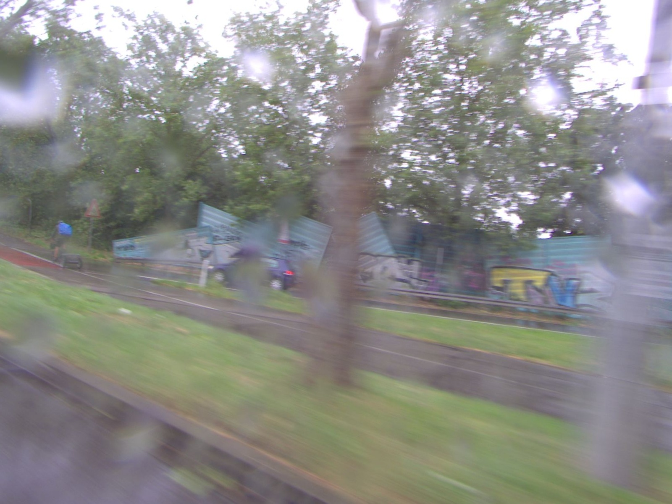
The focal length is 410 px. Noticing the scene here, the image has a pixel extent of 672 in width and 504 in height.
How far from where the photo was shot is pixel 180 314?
9.05m

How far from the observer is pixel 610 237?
303 cm

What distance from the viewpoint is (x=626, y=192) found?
2.97m

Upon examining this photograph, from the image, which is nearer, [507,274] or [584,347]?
[584,347]

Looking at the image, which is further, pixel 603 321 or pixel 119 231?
pixel 119 231

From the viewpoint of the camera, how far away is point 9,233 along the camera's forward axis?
31.9 m

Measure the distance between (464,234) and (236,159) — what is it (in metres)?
14.4

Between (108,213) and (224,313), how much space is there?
77.1ft

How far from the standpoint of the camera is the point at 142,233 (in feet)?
88.7

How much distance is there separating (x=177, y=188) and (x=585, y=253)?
81.5 feet

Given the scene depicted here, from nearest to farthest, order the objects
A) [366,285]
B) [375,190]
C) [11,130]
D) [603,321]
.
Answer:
[603,321] → [366,285] → [375,190] → [11,130]

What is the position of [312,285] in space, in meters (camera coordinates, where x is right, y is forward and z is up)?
(-1.30, 23.24, -1.80)

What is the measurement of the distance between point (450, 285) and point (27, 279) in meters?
18.3

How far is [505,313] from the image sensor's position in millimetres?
21103

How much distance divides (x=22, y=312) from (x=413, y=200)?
19.0m

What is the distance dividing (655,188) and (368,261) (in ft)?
65.5

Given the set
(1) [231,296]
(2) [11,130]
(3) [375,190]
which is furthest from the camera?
(2) [11,130]

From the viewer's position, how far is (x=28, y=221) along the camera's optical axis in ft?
115

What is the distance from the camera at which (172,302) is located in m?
10.7

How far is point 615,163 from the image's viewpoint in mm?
3069

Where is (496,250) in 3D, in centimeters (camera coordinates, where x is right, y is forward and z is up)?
(866, 2206, 6)

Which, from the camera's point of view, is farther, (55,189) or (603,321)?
(55,189)

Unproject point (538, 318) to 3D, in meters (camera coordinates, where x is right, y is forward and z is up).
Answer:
(10.34, 20.68, -3.27)
